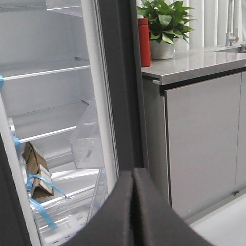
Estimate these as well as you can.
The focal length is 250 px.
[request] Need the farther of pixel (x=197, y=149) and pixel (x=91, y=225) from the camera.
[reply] pixel (x=197, y=149)
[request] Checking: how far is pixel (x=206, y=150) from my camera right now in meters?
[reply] 1.35 meters
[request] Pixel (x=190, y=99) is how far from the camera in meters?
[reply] 1.22 meters
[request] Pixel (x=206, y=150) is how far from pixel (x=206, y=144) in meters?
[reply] 0.03 meters
